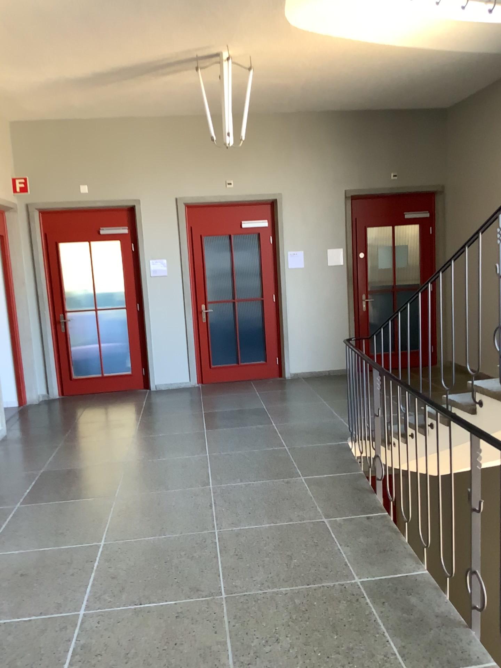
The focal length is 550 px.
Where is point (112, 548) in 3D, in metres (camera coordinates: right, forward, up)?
(-0.80, 3.23, -1.29)

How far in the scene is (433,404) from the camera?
306 cm

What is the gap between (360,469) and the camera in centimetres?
416

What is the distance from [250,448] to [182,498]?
108cm

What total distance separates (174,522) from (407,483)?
146cm

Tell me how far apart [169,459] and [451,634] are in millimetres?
2748

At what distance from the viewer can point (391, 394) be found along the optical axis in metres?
3.71

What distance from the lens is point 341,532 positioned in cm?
329

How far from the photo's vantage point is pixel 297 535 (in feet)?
10.8

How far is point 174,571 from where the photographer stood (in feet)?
9.71

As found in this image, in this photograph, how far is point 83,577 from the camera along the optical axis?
2.96 meters

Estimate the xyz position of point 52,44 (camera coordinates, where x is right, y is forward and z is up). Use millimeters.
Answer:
(-1561, 4387, 2235)

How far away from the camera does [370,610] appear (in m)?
2.56

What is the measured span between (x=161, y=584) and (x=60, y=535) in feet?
3.02

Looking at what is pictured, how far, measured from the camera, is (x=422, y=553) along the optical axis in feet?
9.37

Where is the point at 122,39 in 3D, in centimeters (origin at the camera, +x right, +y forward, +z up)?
(-100, 438, 227)
